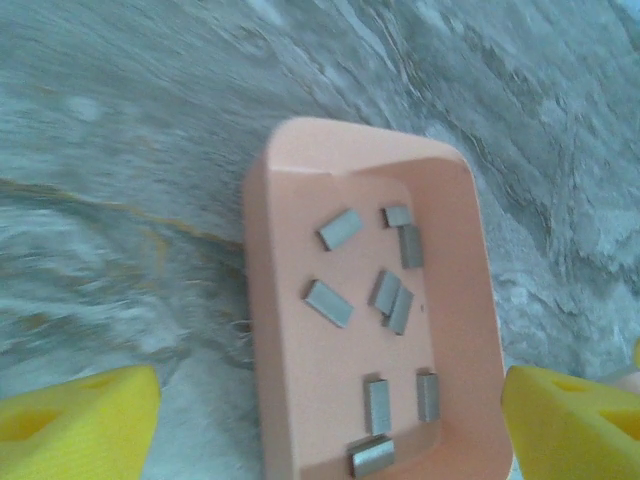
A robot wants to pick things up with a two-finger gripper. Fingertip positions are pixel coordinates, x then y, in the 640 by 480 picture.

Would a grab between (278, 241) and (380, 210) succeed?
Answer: No

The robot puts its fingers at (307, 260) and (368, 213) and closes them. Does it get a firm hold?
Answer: Yes

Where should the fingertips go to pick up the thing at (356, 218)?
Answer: [[319, 207], [351, 253]]

